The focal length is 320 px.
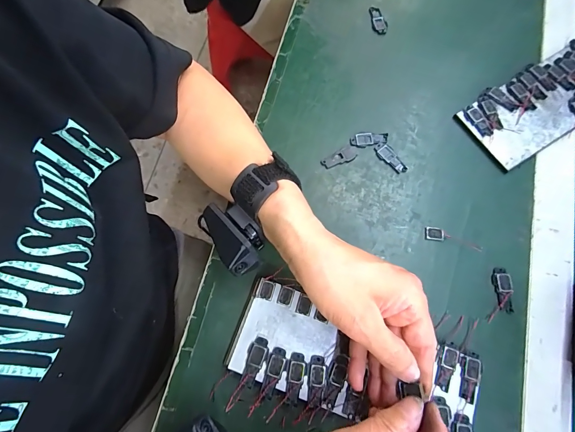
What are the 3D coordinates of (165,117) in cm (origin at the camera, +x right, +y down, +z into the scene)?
(-11.1, -9.0, 29.6)

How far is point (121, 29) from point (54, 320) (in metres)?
0.235

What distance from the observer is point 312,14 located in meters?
0.402

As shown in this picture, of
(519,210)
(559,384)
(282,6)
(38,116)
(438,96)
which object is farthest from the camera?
(282,6)

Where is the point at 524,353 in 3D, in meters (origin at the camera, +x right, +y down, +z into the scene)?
(0.213, 0.123, 0.292)

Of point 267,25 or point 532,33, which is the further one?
point 267,25

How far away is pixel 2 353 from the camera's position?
207 millimetres

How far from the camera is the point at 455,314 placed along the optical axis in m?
0.301

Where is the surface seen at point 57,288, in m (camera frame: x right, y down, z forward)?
(-0.168, 0.053, 0.238)

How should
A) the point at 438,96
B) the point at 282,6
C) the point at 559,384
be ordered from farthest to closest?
the point at 282,6 > the point at 438,96 > the point at 559,384

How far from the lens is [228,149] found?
0.927ft

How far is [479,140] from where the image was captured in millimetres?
347

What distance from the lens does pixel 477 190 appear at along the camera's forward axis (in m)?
0.333

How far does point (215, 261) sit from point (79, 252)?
11.4cm

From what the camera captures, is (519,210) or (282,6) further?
(282,6)

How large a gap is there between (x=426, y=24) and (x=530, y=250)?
28.5 cm

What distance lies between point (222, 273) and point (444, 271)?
0.705 ft

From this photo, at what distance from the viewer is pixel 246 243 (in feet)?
0.860

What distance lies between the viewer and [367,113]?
1.191ft

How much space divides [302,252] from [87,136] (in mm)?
190

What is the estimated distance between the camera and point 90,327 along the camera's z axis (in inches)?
11.07

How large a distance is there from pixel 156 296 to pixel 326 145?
0.885ft

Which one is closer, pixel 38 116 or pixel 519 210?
pixel 38 116
